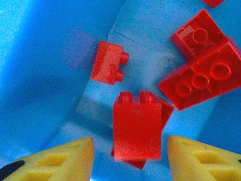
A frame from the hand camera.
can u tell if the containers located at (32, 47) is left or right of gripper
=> Left
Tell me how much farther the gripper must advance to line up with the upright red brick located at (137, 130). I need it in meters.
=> Roughly 0.011 m
